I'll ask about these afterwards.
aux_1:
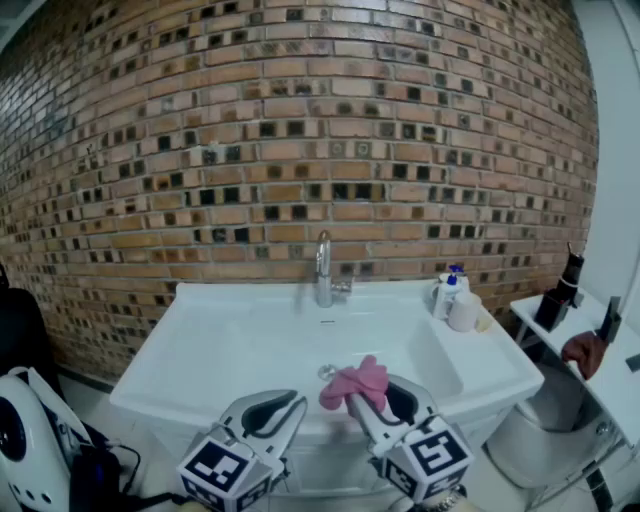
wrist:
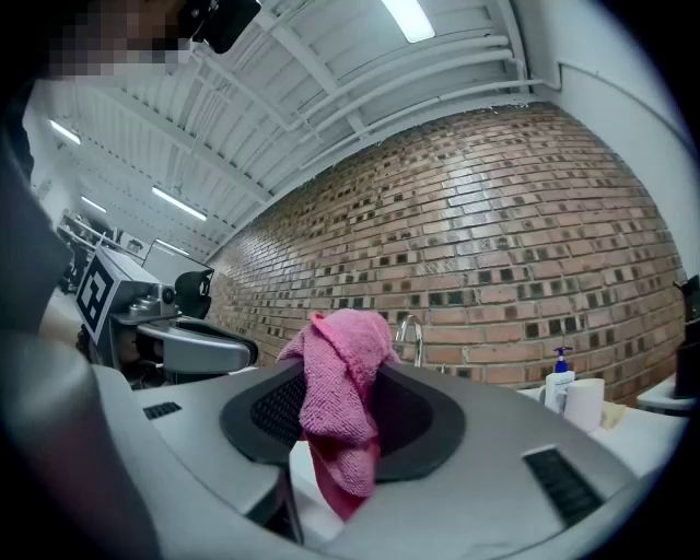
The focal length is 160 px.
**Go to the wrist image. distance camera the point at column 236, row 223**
126.5 inches

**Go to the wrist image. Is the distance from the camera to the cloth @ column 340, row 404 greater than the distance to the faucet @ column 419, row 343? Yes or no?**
no

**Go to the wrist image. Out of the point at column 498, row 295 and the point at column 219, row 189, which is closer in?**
the point at column 498, row 295

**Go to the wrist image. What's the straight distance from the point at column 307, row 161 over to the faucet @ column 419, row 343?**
91.2 inches

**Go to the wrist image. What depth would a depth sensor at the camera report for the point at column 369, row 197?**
36.9 inches

